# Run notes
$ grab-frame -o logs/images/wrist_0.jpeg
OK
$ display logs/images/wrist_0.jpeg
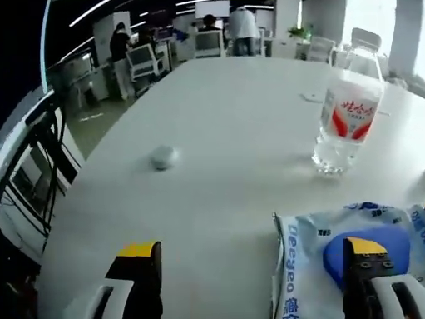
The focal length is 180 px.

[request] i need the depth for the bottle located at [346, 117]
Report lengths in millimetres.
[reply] The bottle located at [346, 117] sits about 126 millimetres away.
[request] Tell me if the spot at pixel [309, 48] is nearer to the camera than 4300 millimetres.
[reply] yes
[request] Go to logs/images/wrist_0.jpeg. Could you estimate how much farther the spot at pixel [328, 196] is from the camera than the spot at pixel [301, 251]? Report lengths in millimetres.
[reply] Estimated 44 millimetres.
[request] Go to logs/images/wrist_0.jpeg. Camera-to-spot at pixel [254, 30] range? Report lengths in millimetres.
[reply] Looks like 2038 millimetres.
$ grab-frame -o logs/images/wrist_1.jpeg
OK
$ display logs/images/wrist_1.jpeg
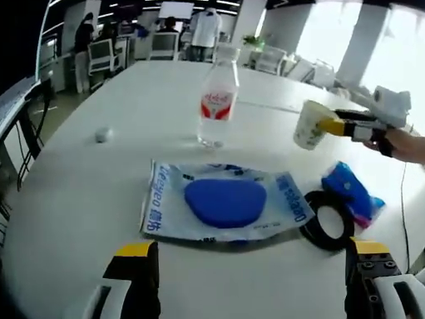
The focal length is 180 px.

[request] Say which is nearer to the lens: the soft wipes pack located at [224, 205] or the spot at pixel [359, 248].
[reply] the spot at pixel [359, 248]
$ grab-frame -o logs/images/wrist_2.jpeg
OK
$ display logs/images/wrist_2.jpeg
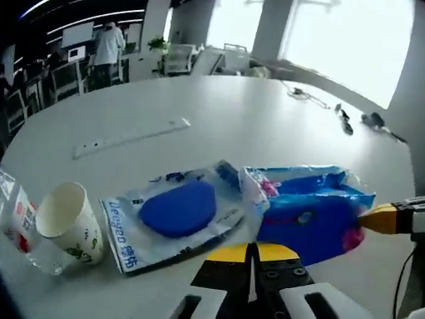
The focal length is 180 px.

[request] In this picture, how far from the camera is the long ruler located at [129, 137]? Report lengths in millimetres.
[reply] 369 millimetres from the camera.
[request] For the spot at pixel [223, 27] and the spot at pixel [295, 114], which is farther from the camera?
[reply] It would be the spot at pixel [223, 27].
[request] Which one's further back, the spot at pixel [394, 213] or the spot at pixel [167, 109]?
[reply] The farther one is the spot at pixel [167, 109].
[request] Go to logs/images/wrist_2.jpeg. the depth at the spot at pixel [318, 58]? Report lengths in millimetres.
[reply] 1736 millimetres or so.
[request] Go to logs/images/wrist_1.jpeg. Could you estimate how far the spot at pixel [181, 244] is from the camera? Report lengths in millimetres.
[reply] About 181 millimetres from the camera.
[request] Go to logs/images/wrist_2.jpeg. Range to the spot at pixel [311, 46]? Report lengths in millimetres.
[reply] That's 1754 millimetres.
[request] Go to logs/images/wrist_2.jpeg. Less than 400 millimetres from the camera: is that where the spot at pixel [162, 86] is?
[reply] no
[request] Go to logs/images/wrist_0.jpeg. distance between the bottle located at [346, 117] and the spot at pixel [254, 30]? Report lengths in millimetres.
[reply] It's about 2696 millimetres.
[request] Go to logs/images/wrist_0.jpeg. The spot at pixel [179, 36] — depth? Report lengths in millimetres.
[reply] It's about 3467 millimetres away.
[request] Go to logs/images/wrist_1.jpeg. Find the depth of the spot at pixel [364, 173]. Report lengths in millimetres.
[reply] Maybe 328 millimetres.
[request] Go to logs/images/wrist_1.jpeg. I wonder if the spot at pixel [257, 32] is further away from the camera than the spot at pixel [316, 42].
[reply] yes
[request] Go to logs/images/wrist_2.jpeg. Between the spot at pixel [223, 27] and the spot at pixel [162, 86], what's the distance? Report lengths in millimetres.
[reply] Roughly 3588 millimetres in a straight line.
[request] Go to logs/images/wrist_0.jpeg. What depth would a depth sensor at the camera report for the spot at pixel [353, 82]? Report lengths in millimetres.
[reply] Roughly 106 millimetres.
